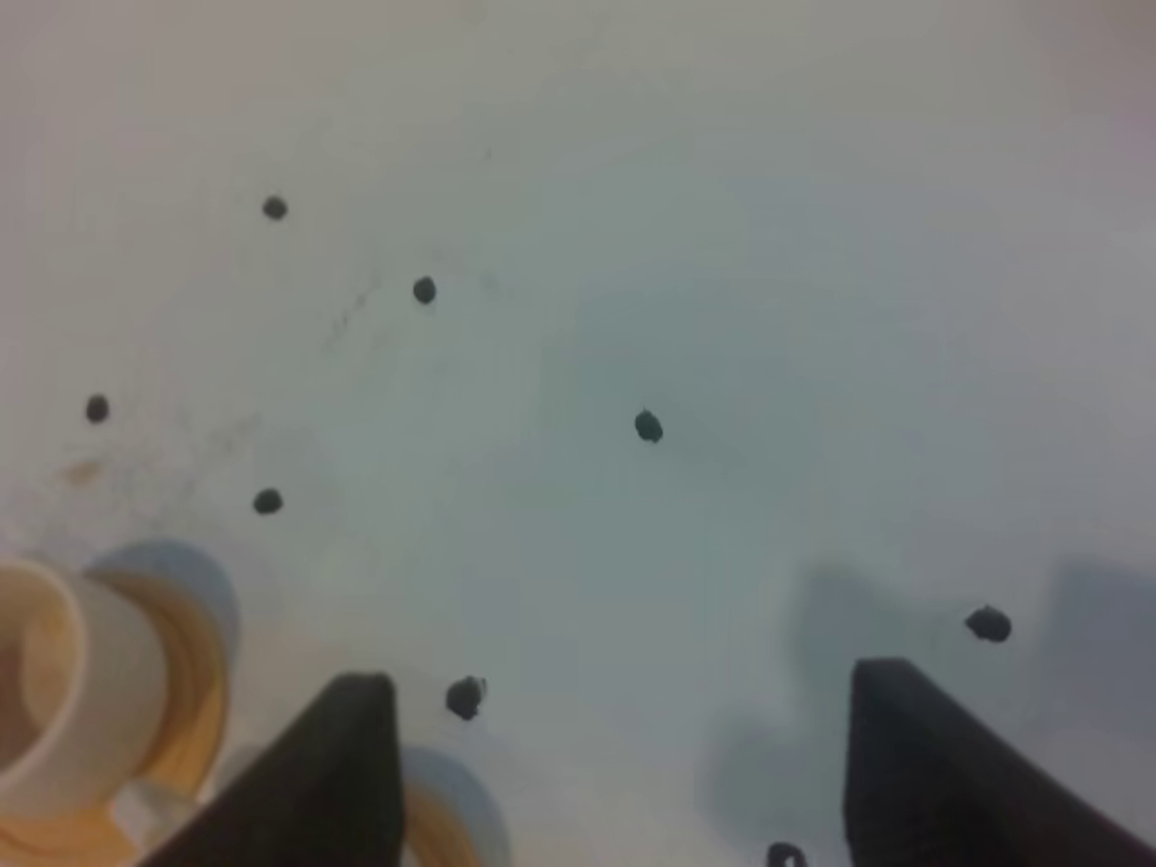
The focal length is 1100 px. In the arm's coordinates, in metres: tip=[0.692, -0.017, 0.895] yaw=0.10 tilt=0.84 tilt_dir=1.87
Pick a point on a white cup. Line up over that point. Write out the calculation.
White cup: pixel (82, 654)
Where the gripper would land: (708, 822)
Gap right in the picture ≈ -0.128 m
Gap up in the picture ≈ 0.035 m
Picture right, in the arm's axes = (cos(yaw), sin(yaw)) = (cos(0.10), sin(0.10)) = (0.995, 0.100)
Picture up, in the arm's axes = (-sin(yaw), cos(yaw)) = (-0.100, 0.995)
Move = gap right * picture right + gap up * picture up = -0.128 * (0.995, 0.100) + 0.035 * (-0.100, 0.995) = (-0.131, 0.022) m
Goal = tip + move = (0.692, -0.017) + (-0.131, 0.022) = (0.561, 0.005) m
Length of the move = sqrt((-0.131)^2 + 0.022^2) = 0.133 m
Lined up before moving (within 0.02 m)? 0.133 >= 0.02, so no
